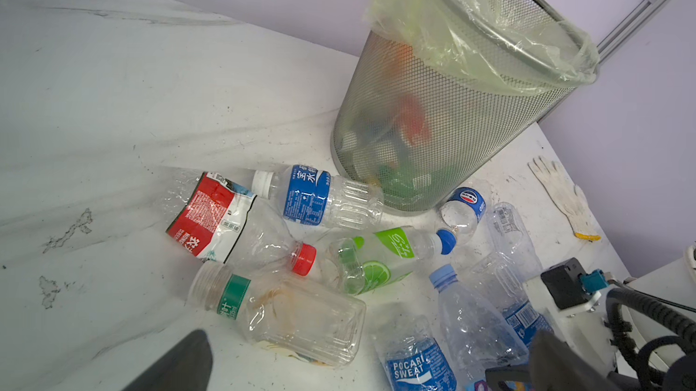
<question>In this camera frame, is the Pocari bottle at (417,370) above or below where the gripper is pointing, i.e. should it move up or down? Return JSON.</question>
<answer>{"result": "down"}</answer>
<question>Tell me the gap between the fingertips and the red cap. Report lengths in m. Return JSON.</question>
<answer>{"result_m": 0.266}</answer>
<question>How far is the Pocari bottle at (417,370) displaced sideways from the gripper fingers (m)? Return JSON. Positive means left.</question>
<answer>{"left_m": -0.046}</answer>
